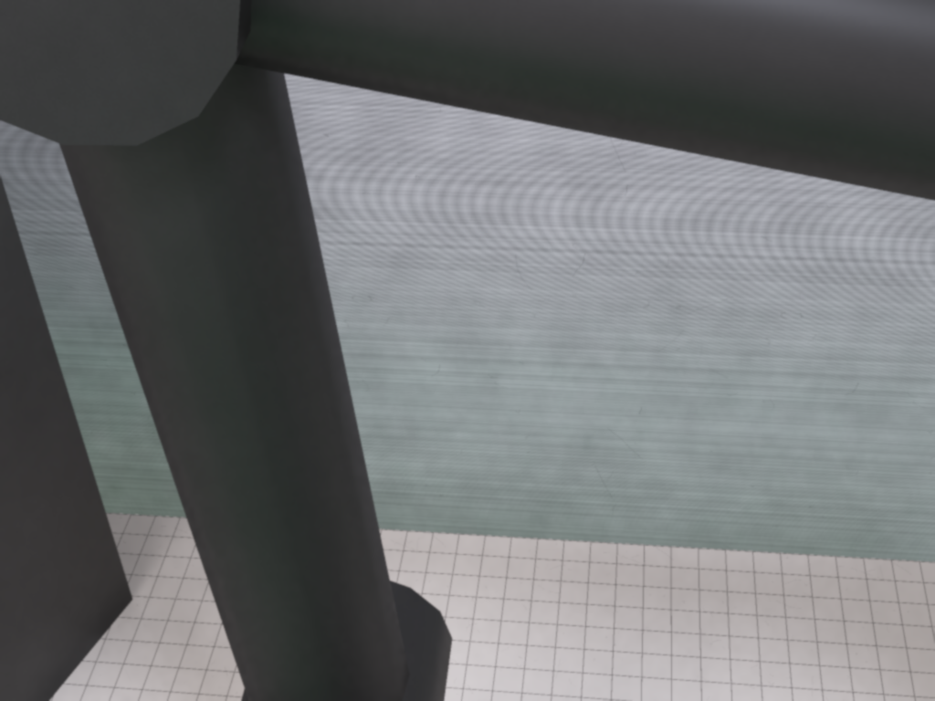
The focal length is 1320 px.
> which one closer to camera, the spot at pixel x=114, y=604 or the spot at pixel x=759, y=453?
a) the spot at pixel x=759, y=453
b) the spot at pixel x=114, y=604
b) the spot at pixel x=114, y=604
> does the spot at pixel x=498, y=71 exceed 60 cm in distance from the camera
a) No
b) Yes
a) No
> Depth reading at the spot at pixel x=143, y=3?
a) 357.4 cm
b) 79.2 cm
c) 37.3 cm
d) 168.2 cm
c) 37.3 cm
